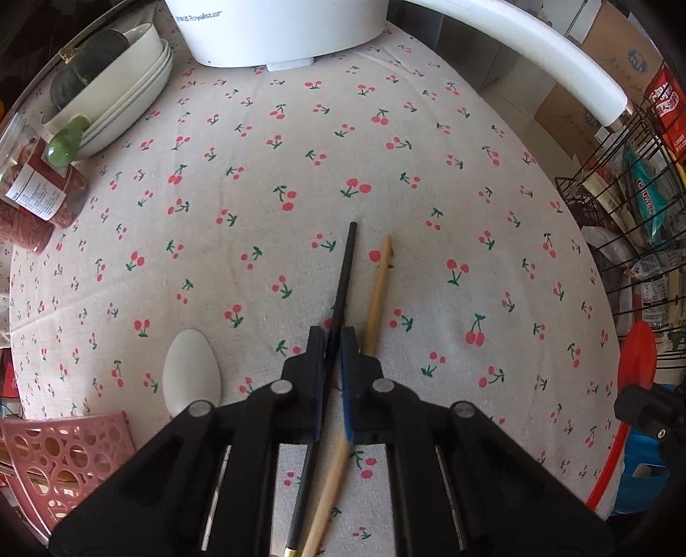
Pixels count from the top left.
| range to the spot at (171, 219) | 146mm |
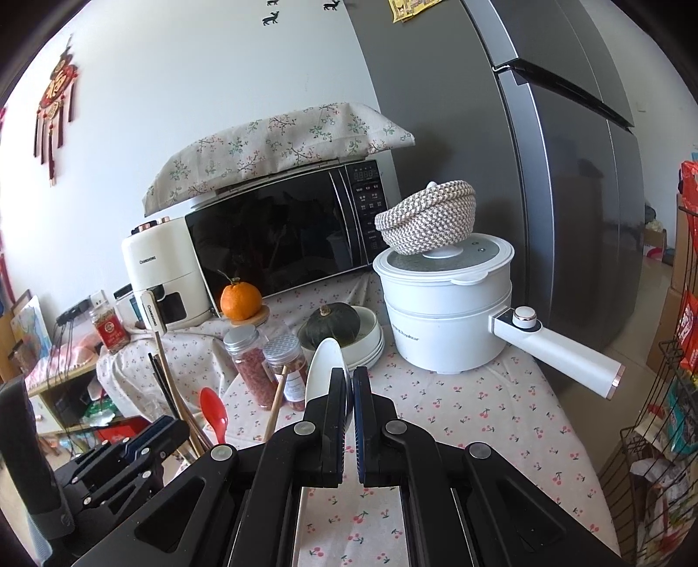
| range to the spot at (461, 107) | 422mm |
